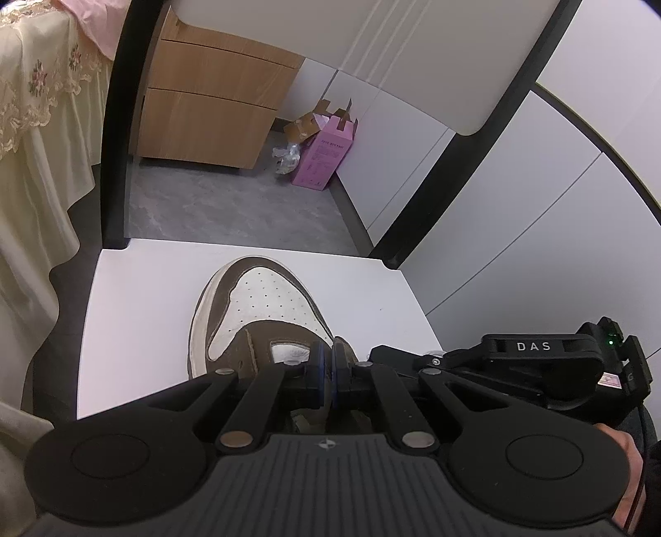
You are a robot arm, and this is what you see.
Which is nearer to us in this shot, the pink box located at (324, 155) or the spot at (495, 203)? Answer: The spot at (495, 203)
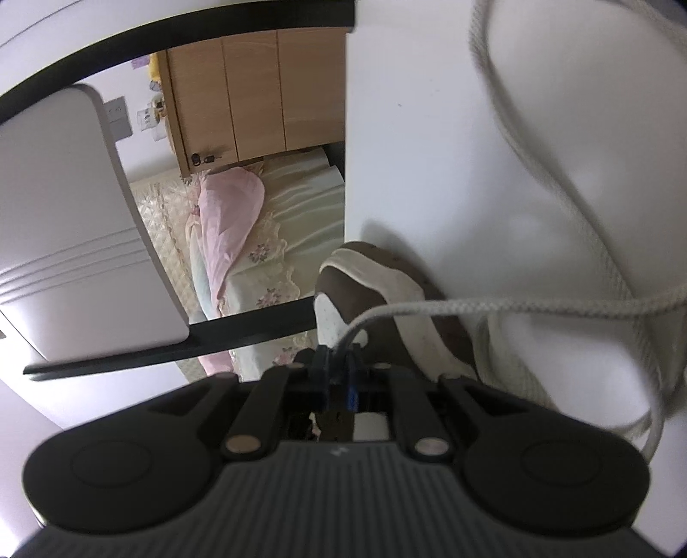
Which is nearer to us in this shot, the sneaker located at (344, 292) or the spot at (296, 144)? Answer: The sneaker located at (344, 292)
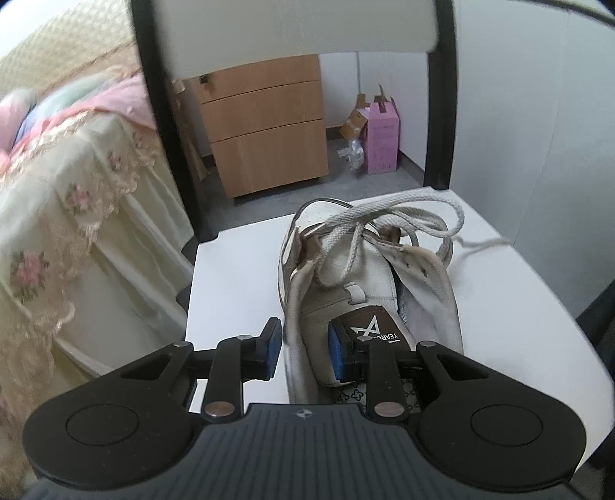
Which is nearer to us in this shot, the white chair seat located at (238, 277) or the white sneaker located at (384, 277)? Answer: The white sneaker
